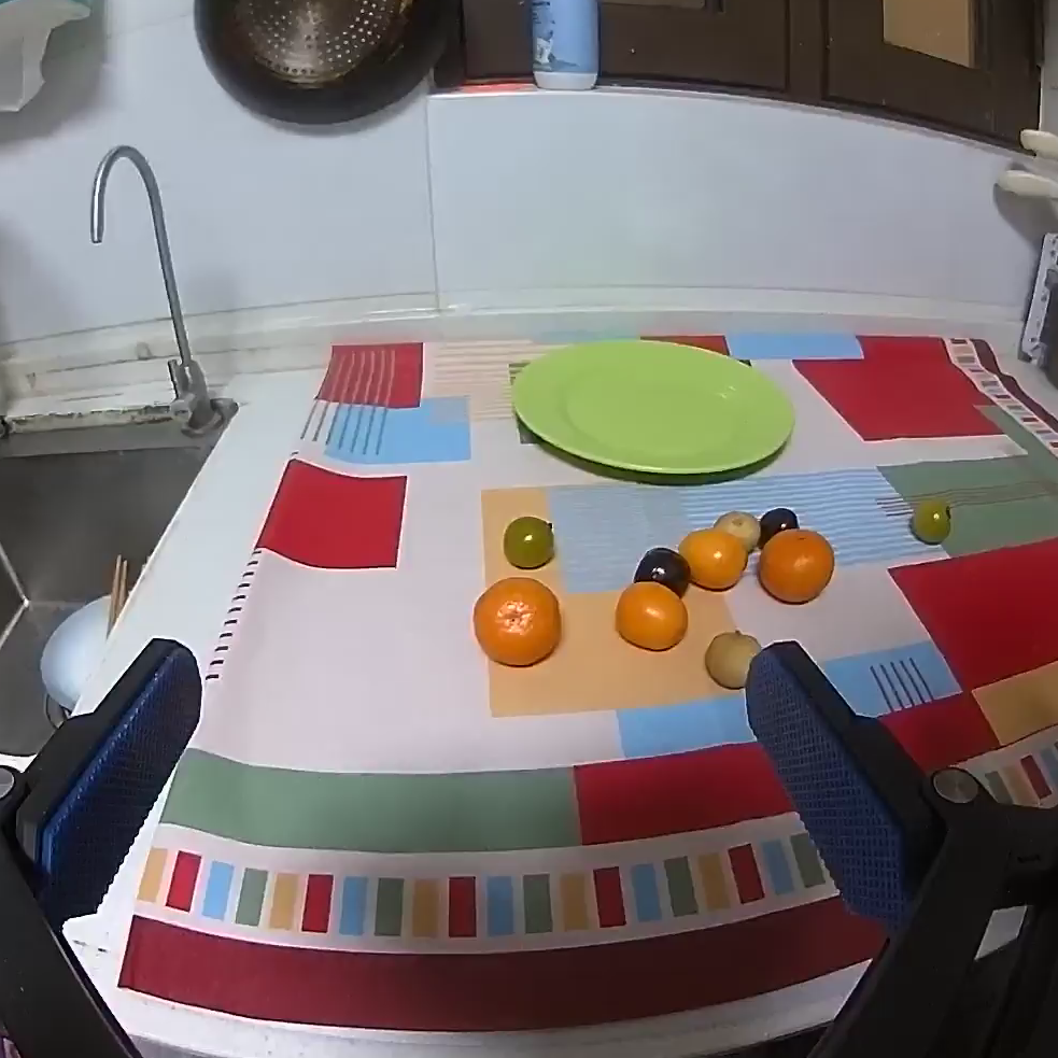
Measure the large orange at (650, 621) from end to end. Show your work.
Real size ≈ 3.2 cm
Edge pixels: (646, 648), (657, 582)
Apparent size = √((657 − 646)² + (648 − 582)²) = 67 px
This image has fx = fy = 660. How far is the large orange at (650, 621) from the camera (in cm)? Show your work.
Depth = focal length × real size / apparent size = 660 × 3.2 / 67 = 31.5 cm
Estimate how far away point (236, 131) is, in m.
0.52
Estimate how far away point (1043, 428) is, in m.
0.47
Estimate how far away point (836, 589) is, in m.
0.33
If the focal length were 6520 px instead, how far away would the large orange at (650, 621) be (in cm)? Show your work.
Depth = focal length × real size / apparent size = 6520 × 3.2 / 67 = 311.4 cm
